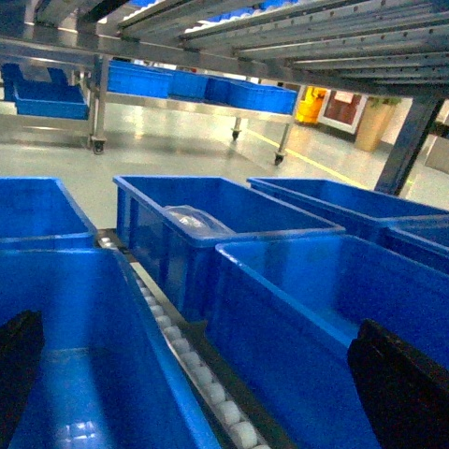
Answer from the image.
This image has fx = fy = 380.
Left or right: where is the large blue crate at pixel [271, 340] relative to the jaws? Right
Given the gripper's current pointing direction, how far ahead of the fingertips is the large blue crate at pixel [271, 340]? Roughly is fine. Approx. 27 cm
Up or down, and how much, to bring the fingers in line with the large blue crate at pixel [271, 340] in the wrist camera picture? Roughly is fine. Down 30 cm
